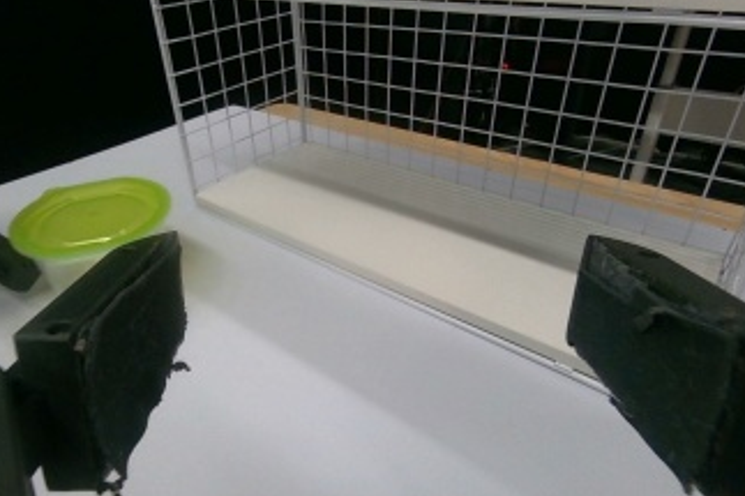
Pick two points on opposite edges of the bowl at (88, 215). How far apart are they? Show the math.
Physical size ≈ 10.0 cm
Edges: (30, 254), (152, 180)
Size in the image = sqrt((152 - 30)^2 + (254 - 180)^2) = 143 px
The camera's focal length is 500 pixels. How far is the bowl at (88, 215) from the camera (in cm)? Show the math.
Distance = focal length * physical size / size in the image = 500 * 10.0 / 143 = 35.0 cm
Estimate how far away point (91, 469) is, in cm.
6.8
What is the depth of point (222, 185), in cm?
47.8
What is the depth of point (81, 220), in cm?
34.9
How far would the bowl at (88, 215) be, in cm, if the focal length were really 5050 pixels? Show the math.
Distance = focal length * physical size / size in the image = 5050 * 10.0 / 143 = 353.1 cm
